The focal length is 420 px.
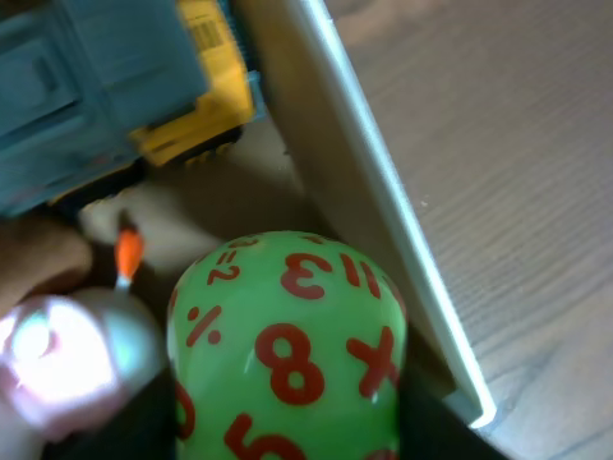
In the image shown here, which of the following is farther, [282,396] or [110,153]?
[110,153]

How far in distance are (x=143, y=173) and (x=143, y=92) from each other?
73mm

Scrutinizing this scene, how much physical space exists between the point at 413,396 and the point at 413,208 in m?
0.145

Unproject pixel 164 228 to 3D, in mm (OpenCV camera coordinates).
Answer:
(-64, -1, 182)

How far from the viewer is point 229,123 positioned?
0.145m

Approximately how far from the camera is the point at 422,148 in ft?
0.677

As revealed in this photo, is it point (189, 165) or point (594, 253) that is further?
point (594, 253)

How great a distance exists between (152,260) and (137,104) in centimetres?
9.0

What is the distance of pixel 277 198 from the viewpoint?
0.626 feet

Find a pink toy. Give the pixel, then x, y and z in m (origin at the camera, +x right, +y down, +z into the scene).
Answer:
(47, 364), at (-0.086, 0.045, 0.132)

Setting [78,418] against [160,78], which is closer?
[160,78]

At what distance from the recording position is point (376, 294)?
3.31 inches

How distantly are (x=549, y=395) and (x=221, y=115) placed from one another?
233 mm

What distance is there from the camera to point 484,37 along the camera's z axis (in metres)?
0.206

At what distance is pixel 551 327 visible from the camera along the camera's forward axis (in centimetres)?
23.4

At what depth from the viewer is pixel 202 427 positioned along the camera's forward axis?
6.9cm

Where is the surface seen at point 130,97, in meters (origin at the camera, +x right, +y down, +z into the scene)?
(-0.048, -0.036, 0.109)

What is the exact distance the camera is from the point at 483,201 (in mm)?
217
